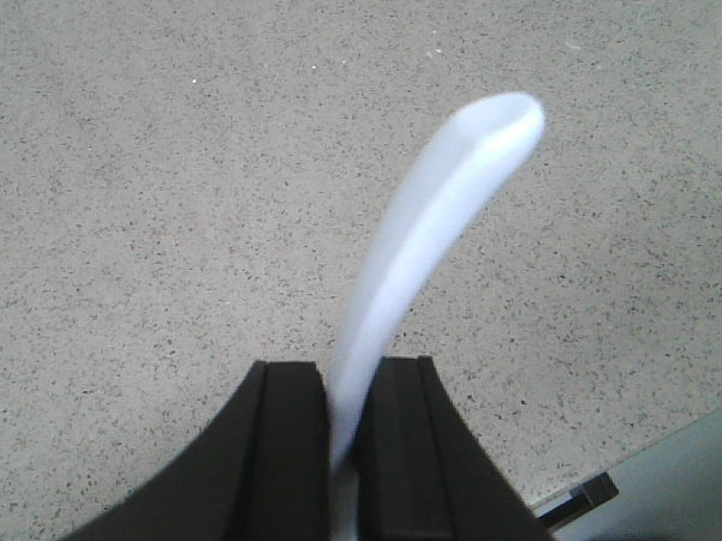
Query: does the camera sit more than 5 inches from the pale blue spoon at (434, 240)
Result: Nope.
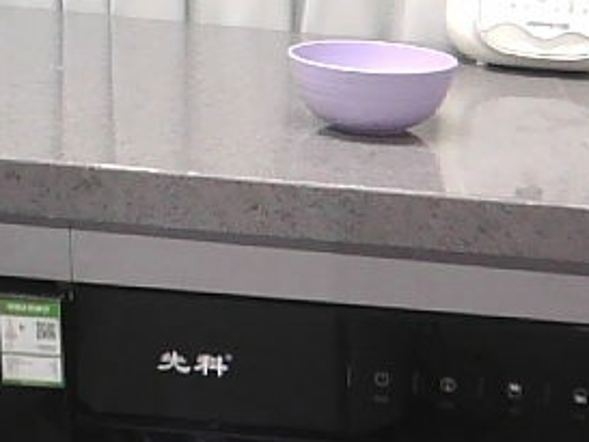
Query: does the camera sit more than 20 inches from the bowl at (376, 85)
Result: Yep.
